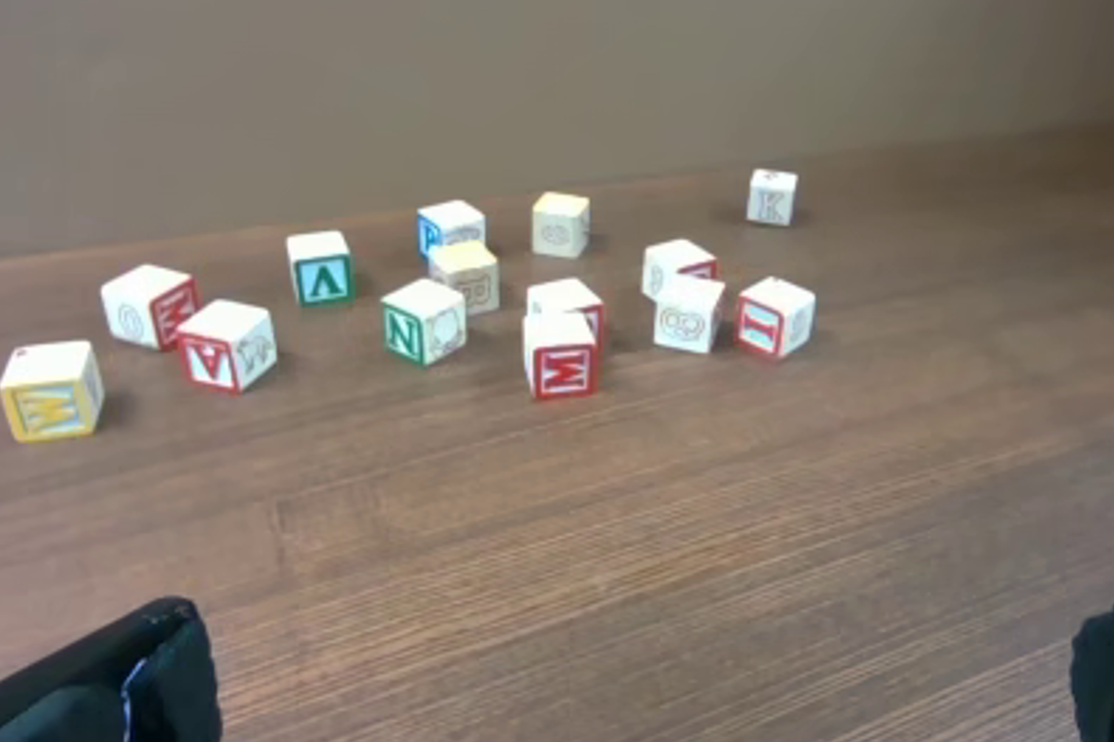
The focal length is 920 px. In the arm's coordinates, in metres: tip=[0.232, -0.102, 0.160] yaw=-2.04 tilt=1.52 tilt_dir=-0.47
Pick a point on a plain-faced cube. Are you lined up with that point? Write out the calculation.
Plain-faced cube: at (148, 294)
Spot straight below the gripper: below the image
Offset right in the image ≈ -0.239 m
Offset up in the image ≈ 0.325 m
Image right, in the arm's axes = (cos(yaw), sin(yaw)) = (cos(-2.04), sin(-2.04)) = (-0.452, -0.892)
Image up, in the arm's axes = (-sin(yaw), cos(yaw)) = (0.892, -0.452)
Move = offset right * image right + offset up * image up = -0.239 * (-0.452, -0.892) + 0.325 * (0.892, -0.452) = (0.398, 0.066) m
Target = tip + move = (0.232, -0.102) + (0.398, 0.066) = (0.630, -0.036) m
Length of the move = sqrt(0.398^2 + 0.066^2) = 0.403 m
Lined up (within 0.02 m)? 0.403 >= 0.02, so no
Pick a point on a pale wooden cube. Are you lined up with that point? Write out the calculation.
Pale wooden cube: at (463, 263)
Spot straight below the gripper: below the image
Offset right in the image ≈ -0.096 m
Offset up in the image ≈ 0.379 m
Image right, in the arm's axes = (cos(yaw), sin(yaw)) = (cos(-2.04), sin(-2.04)) = (-0.452, -0.892)
Image up, in the arm's axes = (-sin(yaw), cos(yaw)) = (0.892, -0.452)
Move = offset right * image right + offset up * image up = -0.096 * (-0.452, -0.892) + 0.379 * (0.892, -0.452) = (0.381, -0.086) m
Target = tip + move = (0.232, -0.102) + (0.381, -0.086) = (0.613, -0.188) m
Length of the move = sqrt(0.381^2 + (-0.086)^2) = 0.391 m
Lined up (within 0.02 m)? 0.391 >= 0.02, so no
